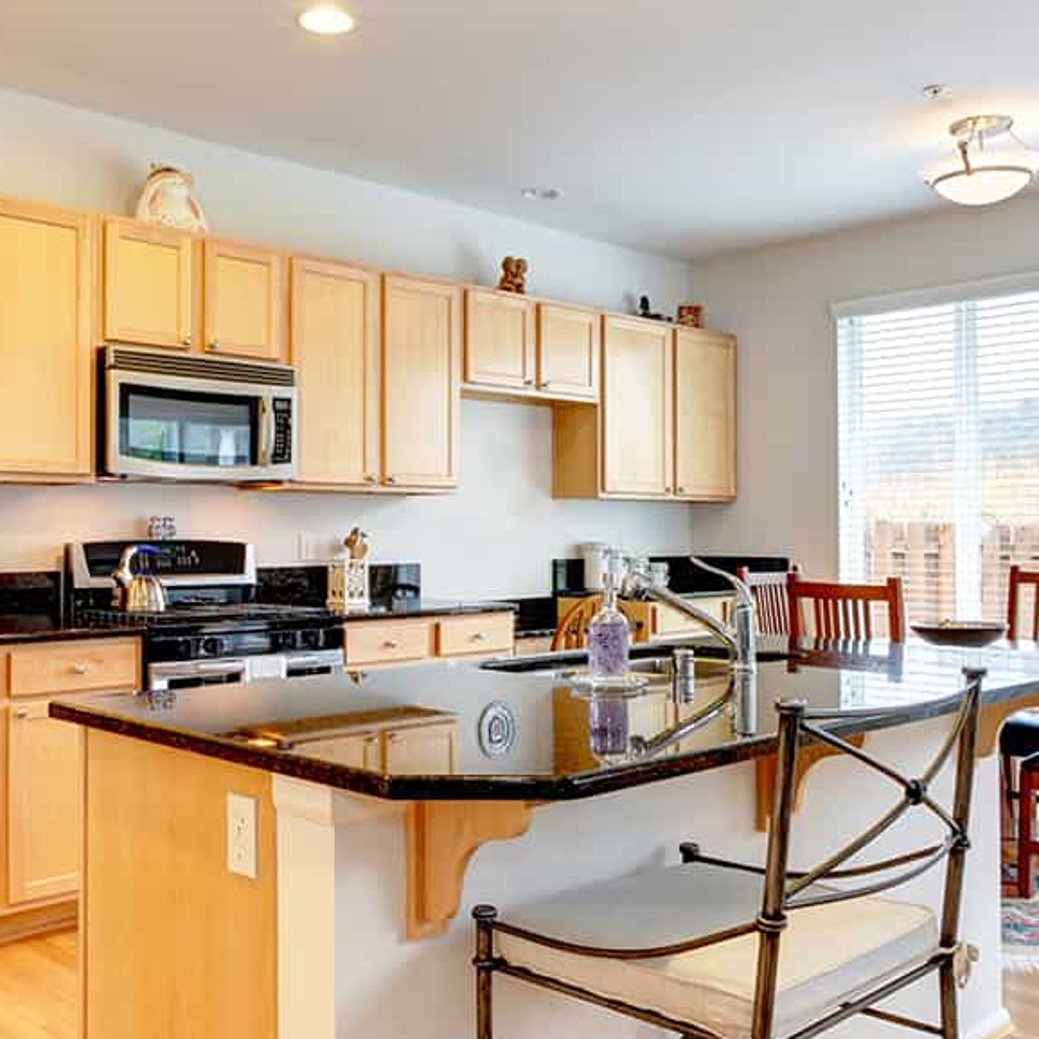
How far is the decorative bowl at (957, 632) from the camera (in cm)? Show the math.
Edges: (912, 632), (1004, 633)
Actual span ≈ 28.5 cm
Span in the image = √((1004 − 912)² + (633 − 632)²) = 92 px
Focal length ≈ 1230 px
Distance from the camera = focal length × actual span / span in the image = 1230 × 28.5 / 92 = 381.0 cm
